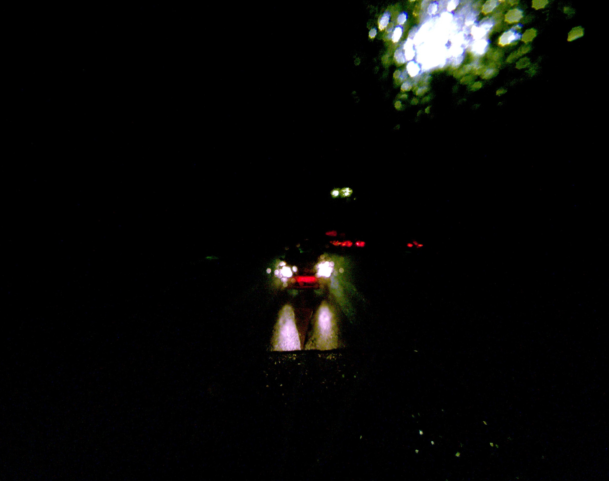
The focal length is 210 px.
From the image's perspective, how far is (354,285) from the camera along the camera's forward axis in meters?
7.73

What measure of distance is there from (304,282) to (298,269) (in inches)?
16.0

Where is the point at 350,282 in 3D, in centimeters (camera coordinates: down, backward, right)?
(154, -830, 174)

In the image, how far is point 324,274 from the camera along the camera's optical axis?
21.6 feet

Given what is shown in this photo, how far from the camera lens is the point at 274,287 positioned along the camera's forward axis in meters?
7.99

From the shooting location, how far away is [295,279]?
626cm

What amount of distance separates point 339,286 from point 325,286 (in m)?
1.35

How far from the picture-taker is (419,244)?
87.2 ft

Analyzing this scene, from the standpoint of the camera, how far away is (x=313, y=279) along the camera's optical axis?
6362mm

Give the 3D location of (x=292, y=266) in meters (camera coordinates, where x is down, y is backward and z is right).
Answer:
(0.73, -6.68, -0.43)

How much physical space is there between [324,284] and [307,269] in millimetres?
824

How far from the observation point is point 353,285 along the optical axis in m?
7.86

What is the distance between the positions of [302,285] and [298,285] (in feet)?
0.45

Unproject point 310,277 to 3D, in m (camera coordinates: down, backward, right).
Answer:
(0.99, -6.22, 0.12)

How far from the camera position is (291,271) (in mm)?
6438

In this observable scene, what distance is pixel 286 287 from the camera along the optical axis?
6.29 metres
